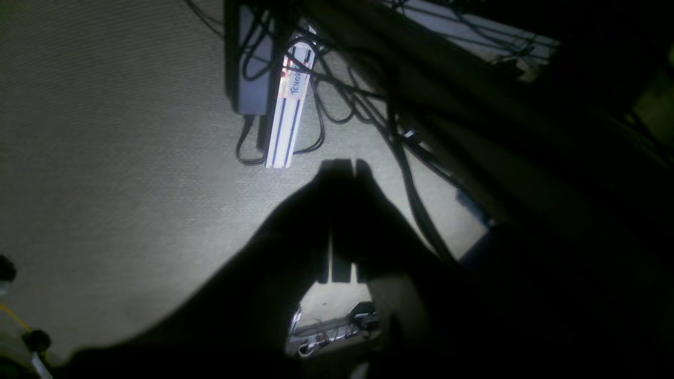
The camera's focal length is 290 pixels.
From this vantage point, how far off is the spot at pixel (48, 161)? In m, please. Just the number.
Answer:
0.517
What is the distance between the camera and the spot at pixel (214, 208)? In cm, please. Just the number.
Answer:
69.5
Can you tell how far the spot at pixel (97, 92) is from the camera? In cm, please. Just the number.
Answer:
47.4
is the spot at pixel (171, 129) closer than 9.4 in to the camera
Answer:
No.
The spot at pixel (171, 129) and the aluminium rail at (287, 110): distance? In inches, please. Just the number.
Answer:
8.8
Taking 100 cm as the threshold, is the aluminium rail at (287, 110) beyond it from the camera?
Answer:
No.
